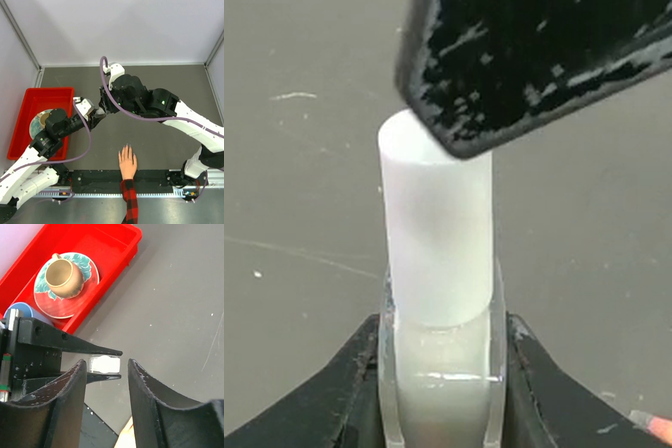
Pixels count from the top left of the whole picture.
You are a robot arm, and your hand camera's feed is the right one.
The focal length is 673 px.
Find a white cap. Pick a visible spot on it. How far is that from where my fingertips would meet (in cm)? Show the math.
Where the fingertips would meet: at (446, 331), depth ≈ 14.9 cm
White cap: at (437, 219), depth ≈ 9.2 cm
Forward = object depth − fingertip depth = 9.2 − 14.9 = -5.7 cm
Right of the fingertips ≈ -0.2 cm
Down from the fingertips ≈ -2.3 cm
Straight-line distance = √(forward² + right² + down²) = √((-5.7)² + (-0.2)² + (-2.3)²) = 6.1 cm
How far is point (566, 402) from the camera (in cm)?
9.6
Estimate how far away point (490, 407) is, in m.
0.105
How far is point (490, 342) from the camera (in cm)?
10.7
